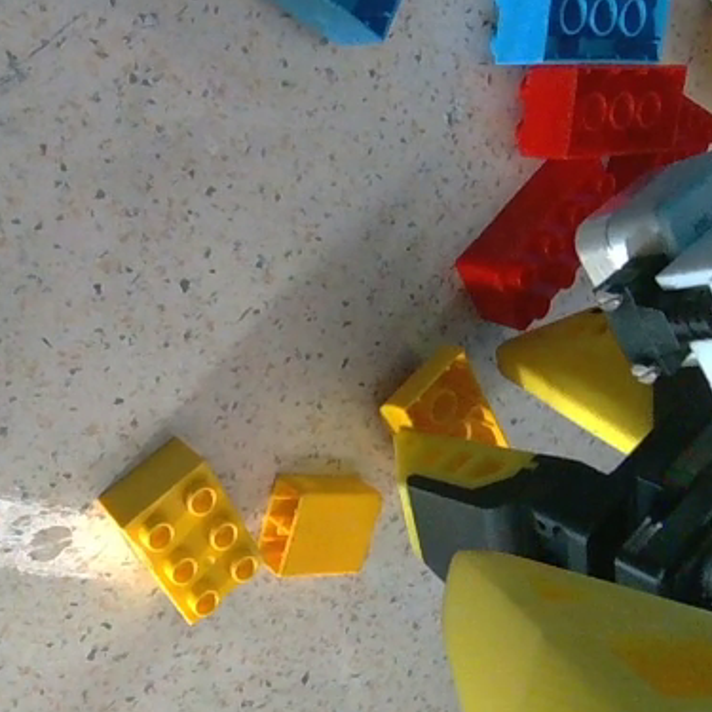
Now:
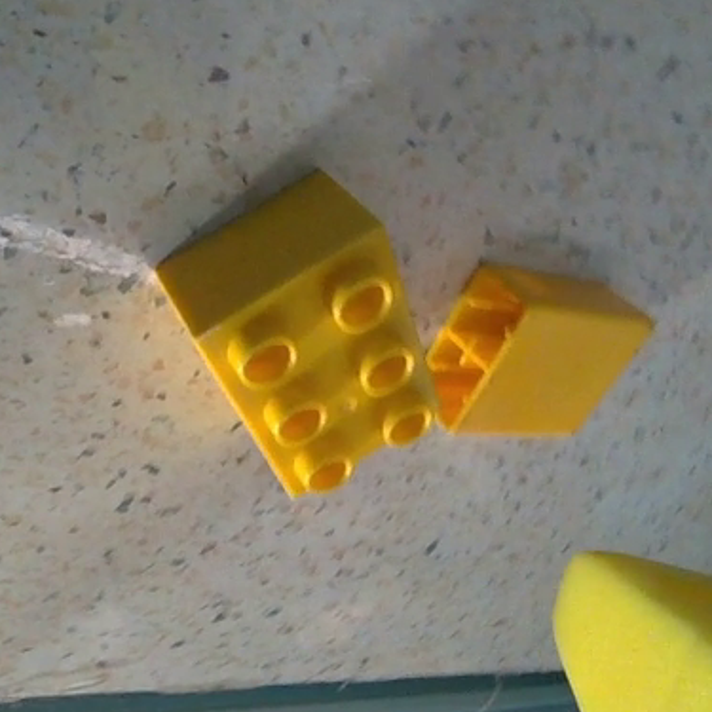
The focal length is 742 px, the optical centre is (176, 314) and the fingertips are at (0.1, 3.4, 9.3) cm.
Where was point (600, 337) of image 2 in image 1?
[349, 506]
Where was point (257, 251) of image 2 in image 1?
[148, 481]
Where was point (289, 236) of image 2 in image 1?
[163, 472]
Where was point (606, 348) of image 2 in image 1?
[356, 512]
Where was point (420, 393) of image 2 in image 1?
[247, 549]
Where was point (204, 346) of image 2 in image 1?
[127, 532]
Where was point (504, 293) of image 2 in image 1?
[289, 488]
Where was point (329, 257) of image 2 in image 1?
[183, 478]
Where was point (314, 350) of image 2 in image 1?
[184, 529]
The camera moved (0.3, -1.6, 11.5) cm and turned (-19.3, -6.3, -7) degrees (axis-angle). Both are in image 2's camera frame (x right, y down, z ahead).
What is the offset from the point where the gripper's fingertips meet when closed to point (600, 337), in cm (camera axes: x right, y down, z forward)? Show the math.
Same point in image 1: (349, 506)
Lens distortion: small
With the camera's turn undone = (349, 506) rotated by (19.3, 6.3, 7) degrees = (421, 279)
Shift in x = 421 - 600 = -179 px
Pixels from centre = 421 - 176 = 245 px
Depth = (focal length × move right - pixels from centre × move ahead) / shift = (742 × 0.3 - 245 × 11.5) / (-179) = (222.6 - 2817.5) / (-179) = -2594.9 / (-179) = 14.5 cm
Right of the camera = (x - centre x) × depth / focal length = (600 - 176) × 14.5 / 742 = 8.3 cm
Down from the camera = (y - centre y) × depth / focal length = (337 - 314) × 14.5 / 742 = 0.4 cm
From the fingertips = (right, down, depth) - fingertips = (8.3, 0.4, 14.5) - (0.1, 3.4, 9.3) = (8.2, -3.0, 5.2) cm
If I closed now, would that point be between the fingertips? no
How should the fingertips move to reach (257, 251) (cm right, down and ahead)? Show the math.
Same point in image 1: (148, 481)
Lens distortion: small
With the camera's turn undone = (148, 481) rotated by (19.3, 6.3, 7) degrees = (225, 229)
Shift in x = 225 - 257 = -32 px
Pixels from centre = 225 - 176 = 49 px
Depth = (focal length × move right - pixels from centre × move ahead) / shift = (742 × 0.3 - 49 × 11.5) / (-32) = (222.6 - 563.5) / (-32) = -340.9 / (-32) = 10.7 cm
Right of the camera = (x - centre x) × depth / focal length = (257 - 176) × 10.7 / 742 = 1.2 cm
Down from the camera = (y - centre y) × depth / focal length = (251 - 314) × 10.7 / 742 = -0.9 cm
From the fingertips = (right, down, depth) - fingertips = (1.2, -0.9, 10.7) - (0.1, 3.4, 9.3) = (1.1, -4.3, 1.4) cm
If I closed now, would that point be between the fingertips? no
